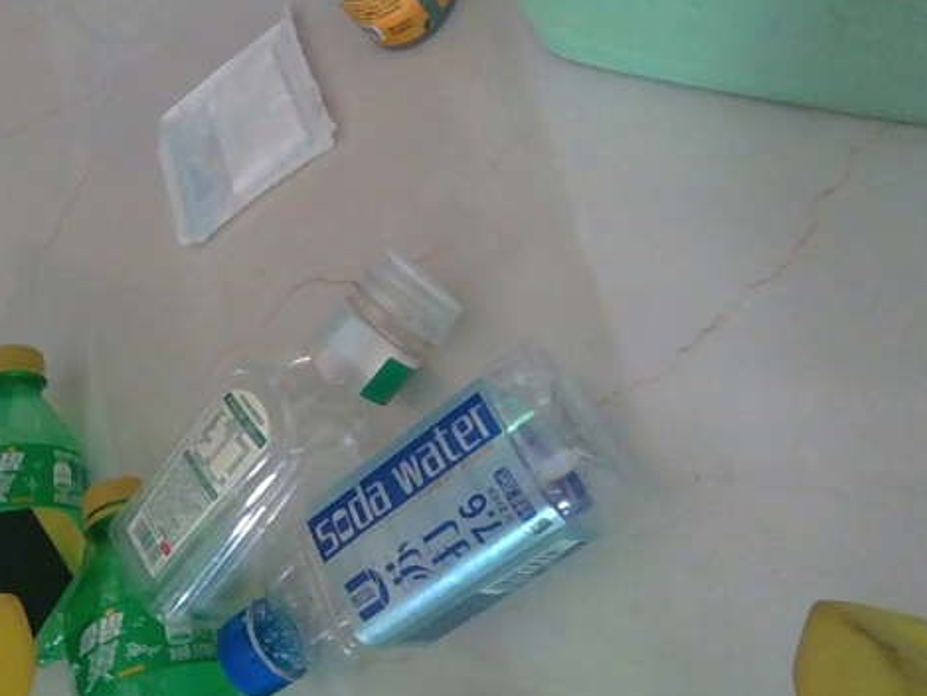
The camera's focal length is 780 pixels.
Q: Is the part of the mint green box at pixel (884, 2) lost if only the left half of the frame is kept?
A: yes
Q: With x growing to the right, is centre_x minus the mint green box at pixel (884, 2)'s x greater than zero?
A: no
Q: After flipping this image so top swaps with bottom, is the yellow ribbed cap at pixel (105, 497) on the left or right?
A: left
